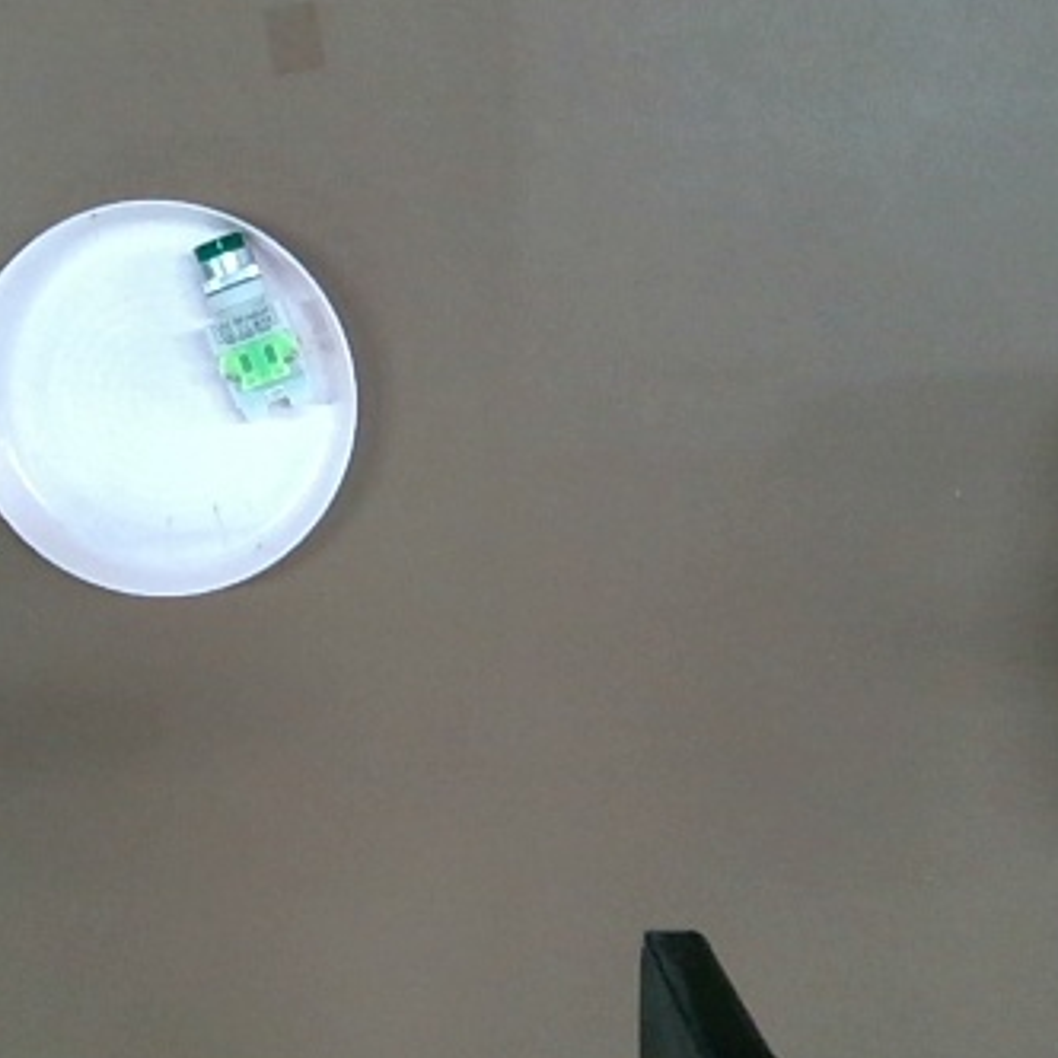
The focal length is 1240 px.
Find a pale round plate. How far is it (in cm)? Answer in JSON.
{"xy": [116, 457], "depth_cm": 59.6}
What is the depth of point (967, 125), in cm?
56.2
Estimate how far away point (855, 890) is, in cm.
63.0
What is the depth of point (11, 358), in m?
0.58
